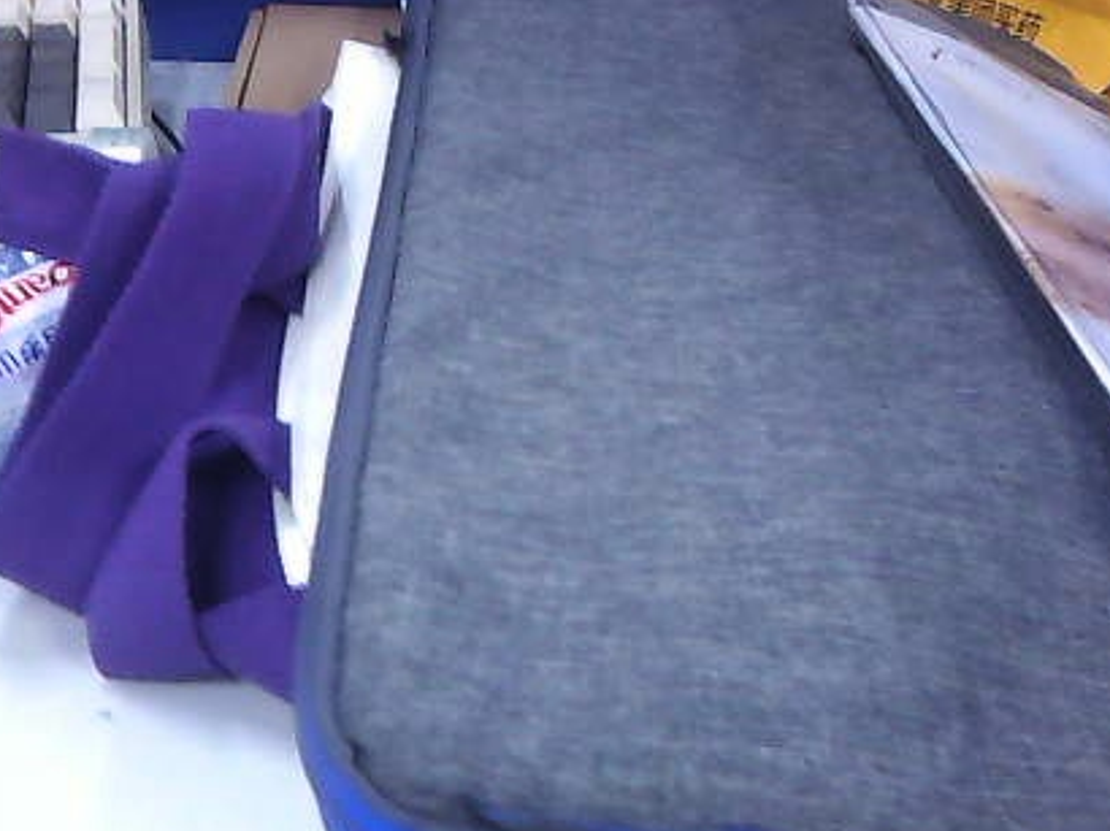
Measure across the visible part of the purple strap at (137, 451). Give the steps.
True size ≈ 13.1 cm
Endpoints: (124, 674), (155, 163)
Size in the image = √((155 - 124)² + (674 - 163)²) = 512 px
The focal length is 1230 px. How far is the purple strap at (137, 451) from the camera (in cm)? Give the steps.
Depth = focal length × true size / size in the image = 1230 × 13.1 / 512 = 31.5 cm
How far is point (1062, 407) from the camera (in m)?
0.281
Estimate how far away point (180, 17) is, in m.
0.634
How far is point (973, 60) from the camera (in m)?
0.407
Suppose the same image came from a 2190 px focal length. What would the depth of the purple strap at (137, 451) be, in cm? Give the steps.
Depth = focal length × true size / size in the image = 2190 × 13.1 / 512 = 56.0 cm
